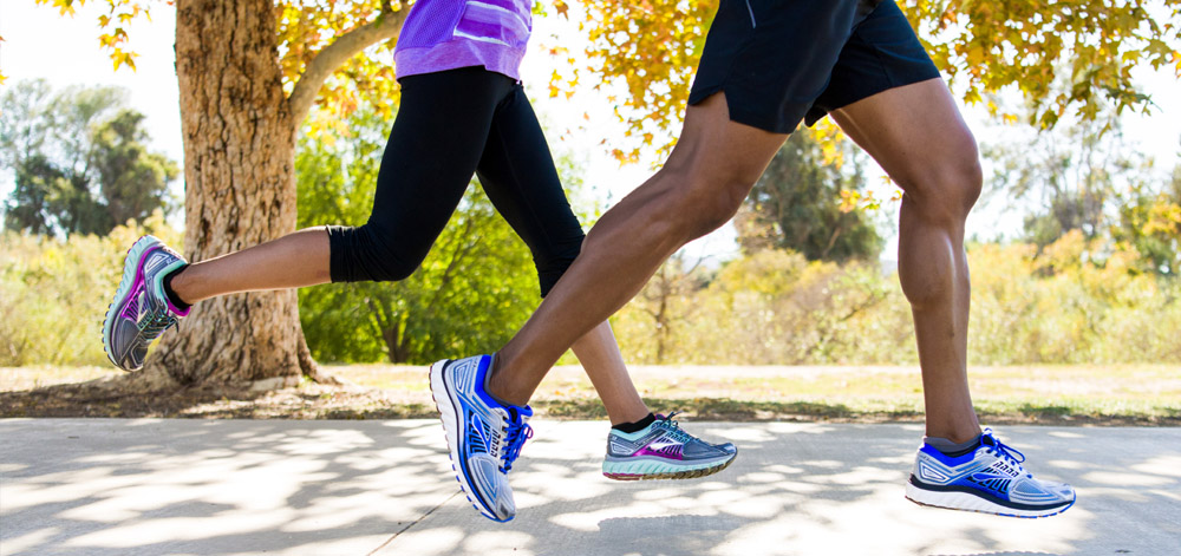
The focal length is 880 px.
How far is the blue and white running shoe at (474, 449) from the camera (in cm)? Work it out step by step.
Edge pixels: (467, 357), (512, 519)
Actual size across the view ≈ 36.0 cm
Size in pixels = √((512 − 467)² + (519 − 357)²) = 168 px
Depth = focal length × actual size ÷ size in pixels = 880 × 36.0 ÷ 168 = 188.6 cm
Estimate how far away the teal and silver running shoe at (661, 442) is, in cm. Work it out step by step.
Edge pixels: (605, 452), (737, 448)
Actual size across the view ≈ 32.7 cm
Size in pixels = √((737 − 605)² + (452 − 448)²) = 132 px
Depth = focal length × actual size ÷ size in pixels = 880 × 32.7 ÷ 132 = 218.0 cm
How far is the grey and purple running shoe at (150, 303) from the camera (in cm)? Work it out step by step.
Edge pixels: (169, 247), (125, 371)
Actual size across the view ≈ 33.5 cm
Size in pixels = √((169 − 125)² + (371 − 247)²) = 132 px
Depth = focal length × actual size ÷ size in pixels = 880 × 33.5 ÷ 132 = 223.3 cm
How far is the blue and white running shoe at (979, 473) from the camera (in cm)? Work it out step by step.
Edge pixels: (910, 472), (1075, 493)
Actual size across the view ≈ 37.4 cm
Size in pixels = √((1075 − 910)² + (493 − 472)²) = 166 px
Depth = focal length × actual size ÷ size in pixels = 880 × 37.4 ÷ 166 = 198.3 cm
